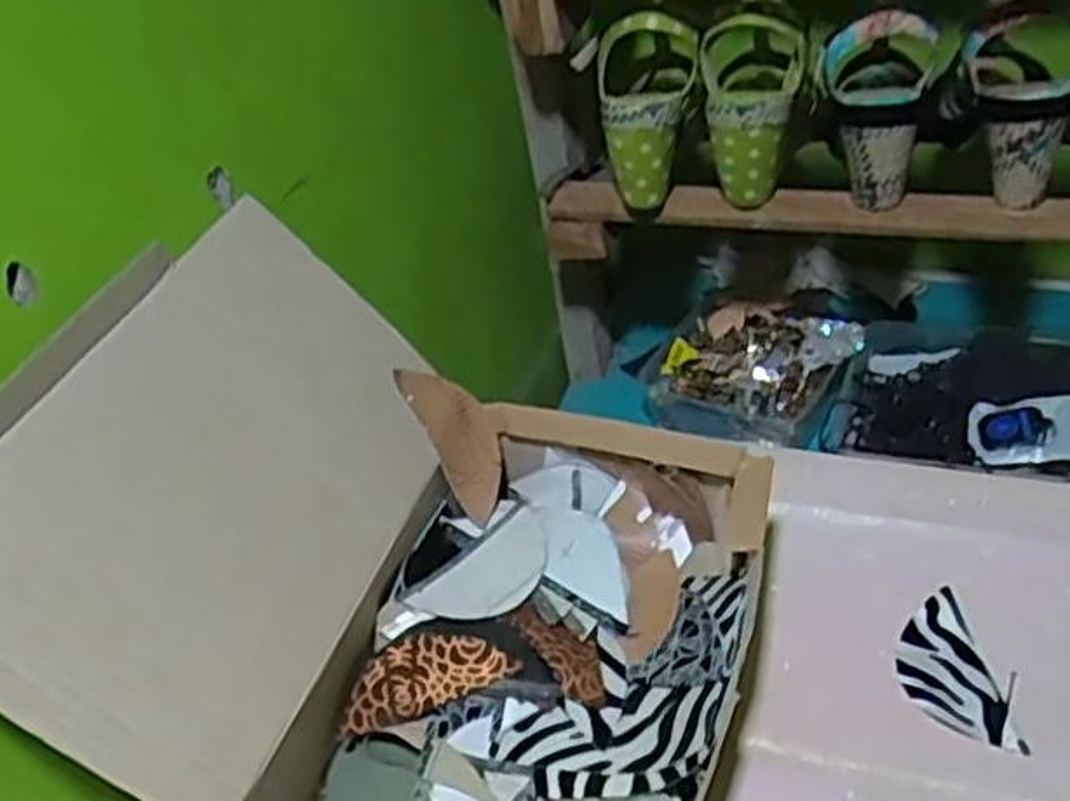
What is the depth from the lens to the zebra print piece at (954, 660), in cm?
62.4
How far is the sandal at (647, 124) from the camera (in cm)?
82.3
